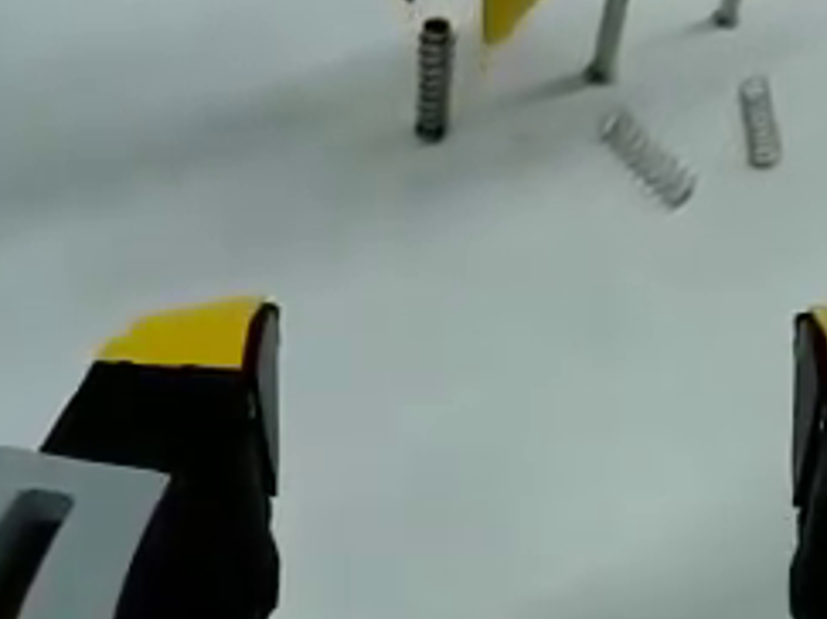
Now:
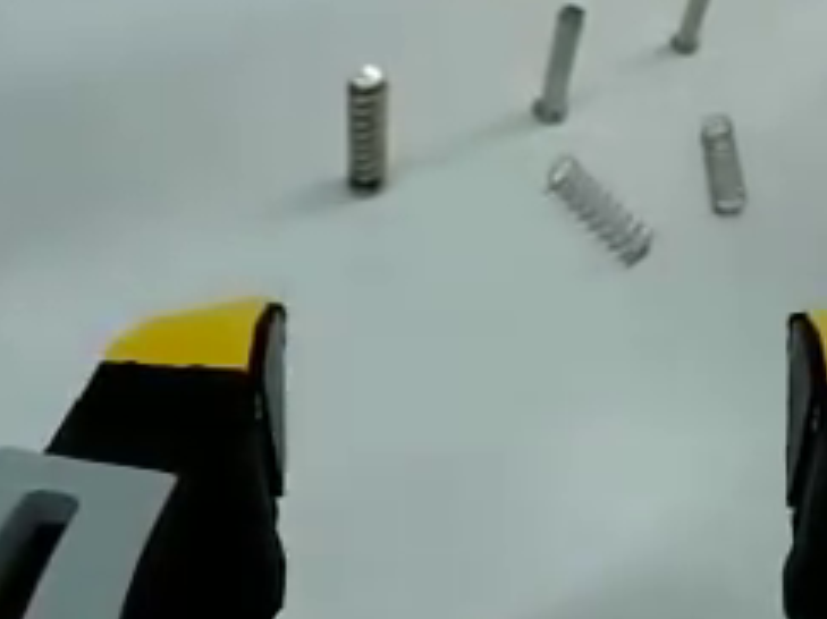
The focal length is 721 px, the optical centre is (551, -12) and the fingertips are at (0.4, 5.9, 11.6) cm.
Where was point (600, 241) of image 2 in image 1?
[647, 186]
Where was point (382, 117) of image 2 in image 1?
[450, 66]
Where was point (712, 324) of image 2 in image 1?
[748, 272]
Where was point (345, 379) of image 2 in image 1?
[390, 328]
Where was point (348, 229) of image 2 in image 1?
[410, 174]
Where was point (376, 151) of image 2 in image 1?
[442, 100]
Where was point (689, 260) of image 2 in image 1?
[727, 209]
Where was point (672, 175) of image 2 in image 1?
[713, 130]
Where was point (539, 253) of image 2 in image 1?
[587, 200]
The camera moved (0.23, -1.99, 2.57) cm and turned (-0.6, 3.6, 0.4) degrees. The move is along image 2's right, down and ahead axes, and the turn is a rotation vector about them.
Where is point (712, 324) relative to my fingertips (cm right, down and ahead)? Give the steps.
Match in image 1: (748, 272)
Lens distortion: too large to triangulate
Depth ~ 24.7 cm
Right of the camera ~ 6.1 cm
Down from the camera ~ 12.7 cm
Offset = (right, down, depth) - fingertips = (6.1, 12.7, 24.7) - (0.4, 5.9, 11.6) = (5.7, 6.8, 13.1) cm
If I closed now, would that point be between the fingertips? no
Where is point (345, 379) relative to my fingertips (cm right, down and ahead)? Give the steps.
Match in image 1: (390, 328)
Lens distortion: too large to triangulate
Depth ~ 20.7 cm
Right of the camera ~ -6.8 cm
Down from the camera ~ 12.9 cm
Offset = (right, down, depth) - fingertips = (-6.8, 12.9, 20.7) - (0.4, 5.9, 11.6) = (-7.2, 7.0, 9.1) cm
If I closed now, would that point be between the fingertips? no
